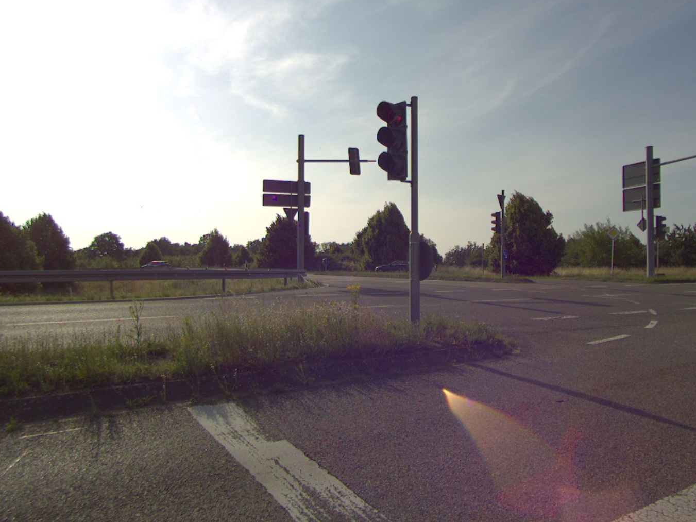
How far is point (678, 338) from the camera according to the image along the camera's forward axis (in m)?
9.01

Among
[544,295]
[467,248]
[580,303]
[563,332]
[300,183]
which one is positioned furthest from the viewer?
[467,248]

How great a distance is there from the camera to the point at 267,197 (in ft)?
84.1

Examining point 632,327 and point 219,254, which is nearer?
point 632,327

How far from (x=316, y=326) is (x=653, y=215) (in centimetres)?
2861

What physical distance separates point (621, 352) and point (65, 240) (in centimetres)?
5827

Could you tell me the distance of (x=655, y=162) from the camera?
1150 inches

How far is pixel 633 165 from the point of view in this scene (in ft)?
100

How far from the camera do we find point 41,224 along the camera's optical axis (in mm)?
52324

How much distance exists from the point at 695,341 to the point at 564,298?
284 inches

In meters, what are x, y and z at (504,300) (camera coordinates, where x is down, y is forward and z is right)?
(1.08, 14.92, 4.49)

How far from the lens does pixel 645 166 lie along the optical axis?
29.4 meters

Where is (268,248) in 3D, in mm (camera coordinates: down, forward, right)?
(-1623, 64932, -10336)

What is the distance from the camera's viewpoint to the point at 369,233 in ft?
185

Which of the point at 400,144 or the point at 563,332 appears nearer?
the point at 400,144

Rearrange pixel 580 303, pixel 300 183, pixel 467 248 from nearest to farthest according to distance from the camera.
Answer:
pixel 580 303
pixel 300 183
pixel 467 248

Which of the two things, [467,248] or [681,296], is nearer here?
[681,296]

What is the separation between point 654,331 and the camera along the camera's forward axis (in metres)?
9.77

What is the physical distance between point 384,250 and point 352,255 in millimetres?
10429

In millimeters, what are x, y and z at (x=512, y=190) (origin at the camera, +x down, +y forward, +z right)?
(-6372, 48609, 15479)

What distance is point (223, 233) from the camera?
76620mm

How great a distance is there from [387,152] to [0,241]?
39116 millimetres

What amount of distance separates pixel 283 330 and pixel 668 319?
930 centimetres
